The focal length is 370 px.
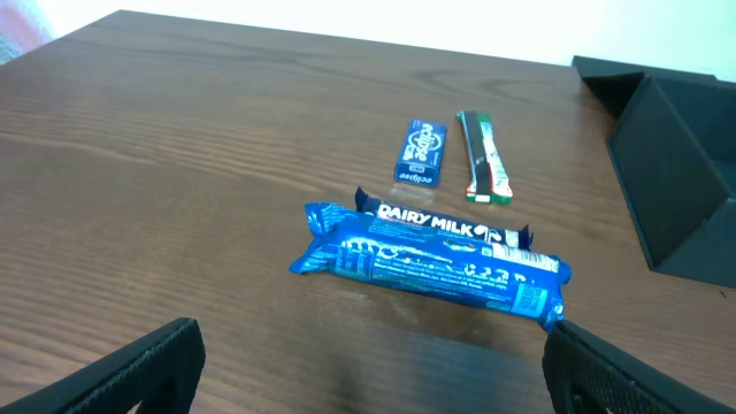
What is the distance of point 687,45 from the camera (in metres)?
0.519

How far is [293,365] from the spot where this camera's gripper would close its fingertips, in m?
0.151

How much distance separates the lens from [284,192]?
13.15 inches

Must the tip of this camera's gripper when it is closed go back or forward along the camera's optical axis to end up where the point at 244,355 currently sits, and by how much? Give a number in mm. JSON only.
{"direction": "forward", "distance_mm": 133}

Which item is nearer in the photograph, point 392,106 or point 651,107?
point 651,107

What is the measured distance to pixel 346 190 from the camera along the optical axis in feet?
1.115

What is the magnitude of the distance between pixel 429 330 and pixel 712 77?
0.606 m

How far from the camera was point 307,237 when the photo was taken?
29.8cm

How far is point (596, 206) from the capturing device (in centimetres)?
33.9

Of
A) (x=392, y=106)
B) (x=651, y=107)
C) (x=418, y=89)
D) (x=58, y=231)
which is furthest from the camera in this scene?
(x=418, y=89)

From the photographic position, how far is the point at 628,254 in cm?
29.9

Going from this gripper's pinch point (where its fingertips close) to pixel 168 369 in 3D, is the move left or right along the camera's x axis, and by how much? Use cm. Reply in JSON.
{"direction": "left", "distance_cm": 4.3}

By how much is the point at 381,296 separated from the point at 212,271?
124mm

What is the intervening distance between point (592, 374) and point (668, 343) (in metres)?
0.237

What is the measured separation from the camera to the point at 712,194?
240 mm

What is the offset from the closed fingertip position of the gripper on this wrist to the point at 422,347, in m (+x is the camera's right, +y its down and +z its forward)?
(0.034, 0.055, 0.142)

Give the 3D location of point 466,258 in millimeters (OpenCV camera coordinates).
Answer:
(61, 32, 239)

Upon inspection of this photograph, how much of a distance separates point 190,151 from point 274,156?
0.084 meters

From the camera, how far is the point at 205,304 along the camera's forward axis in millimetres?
252

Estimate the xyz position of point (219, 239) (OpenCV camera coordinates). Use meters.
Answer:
(-0.120, 0.025, 0.293)

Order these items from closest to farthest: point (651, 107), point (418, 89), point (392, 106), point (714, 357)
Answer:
point (714, 357) → point (651, 107) → point (392, 106) → point (418, 89)

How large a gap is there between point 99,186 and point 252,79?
229 mm

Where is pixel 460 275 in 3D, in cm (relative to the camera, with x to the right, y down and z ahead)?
(5.7, 4.3, 23.9)

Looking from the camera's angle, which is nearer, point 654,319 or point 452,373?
point 452,373

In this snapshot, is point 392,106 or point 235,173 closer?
point 235,173

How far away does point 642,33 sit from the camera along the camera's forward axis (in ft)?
1.705

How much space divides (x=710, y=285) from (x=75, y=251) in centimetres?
48.1
